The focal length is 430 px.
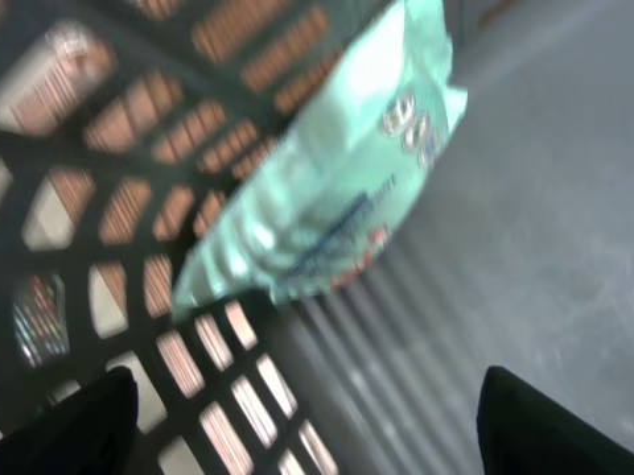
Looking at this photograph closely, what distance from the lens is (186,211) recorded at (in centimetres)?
15.4

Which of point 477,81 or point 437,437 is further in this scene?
point 437,437

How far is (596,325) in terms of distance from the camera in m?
0.183

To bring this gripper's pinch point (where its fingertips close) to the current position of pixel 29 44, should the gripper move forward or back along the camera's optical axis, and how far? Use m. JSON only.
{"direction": "back", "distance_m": 0.024}

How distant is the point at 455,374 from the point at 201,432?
0.117 m

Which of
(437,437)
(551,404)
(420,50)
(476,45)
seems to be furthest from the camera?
(437,437)

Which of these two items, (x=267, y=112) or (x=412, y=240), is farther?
(x=412, y=240)

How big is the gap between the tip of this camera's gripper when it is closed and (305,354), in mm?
121

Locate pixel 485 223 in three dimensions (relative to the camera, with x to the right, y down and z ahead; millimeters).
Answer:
(73, -6, 190)

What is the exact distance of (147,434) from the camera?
12.7cm

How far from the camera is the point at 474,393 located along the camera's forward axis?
0.199 metres

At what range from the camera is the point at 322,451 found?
7.68 inches

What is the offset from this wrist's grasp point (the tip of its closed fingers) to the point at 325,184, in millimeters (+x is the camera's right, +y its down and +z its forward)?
(7, -51, 45)

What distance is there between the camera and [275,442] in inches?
6.80

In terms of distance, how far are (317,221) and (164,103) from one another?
0.066 meters

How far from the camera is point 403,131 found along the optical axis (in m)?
0.143

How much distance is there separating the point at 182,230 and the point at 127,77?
7.7 centimetres

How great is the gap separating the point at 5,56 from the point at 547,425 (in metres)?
0.109

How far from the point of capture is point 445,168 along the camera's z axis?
192 mm

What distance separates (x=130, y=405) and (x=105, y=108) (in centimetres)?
6.5

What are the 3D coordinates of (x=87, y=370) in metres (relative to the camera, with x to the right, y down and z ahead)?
(-0.066, 0.038, 0.120)

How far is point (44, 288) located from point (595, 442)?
123 mm

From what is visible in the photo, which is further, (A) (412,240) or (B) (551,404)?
(A) (412,240)

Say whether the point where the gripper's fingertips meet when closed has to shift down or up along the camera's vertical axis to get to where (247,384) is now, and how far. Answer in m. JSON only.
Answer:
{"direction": "down", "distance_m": 0.027}

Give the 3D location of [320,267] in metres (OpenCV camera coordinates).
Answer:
(0.001, 0.012, 0.172)

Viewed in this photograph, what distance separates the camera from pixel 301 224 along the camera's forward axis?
14.7 centimetres

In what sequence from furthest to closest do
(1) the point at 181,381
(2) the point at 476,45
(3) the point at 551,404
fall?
(2) the point at 476,45 → (1) the point at 181,381 → (3) the point at 551,404
